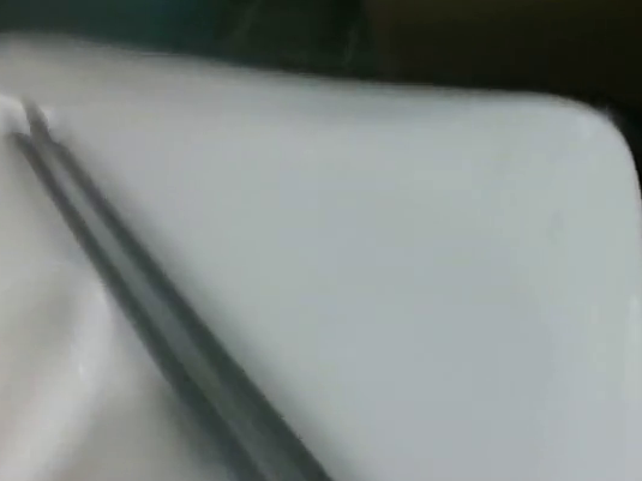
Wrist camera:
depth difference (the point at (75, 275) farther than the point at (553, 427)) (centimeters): 6.3
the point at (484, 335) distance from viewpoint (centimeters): 31.8
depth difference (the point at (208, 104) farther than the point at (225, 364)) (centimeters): 8.5
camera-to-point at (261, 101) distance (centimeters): 39.9
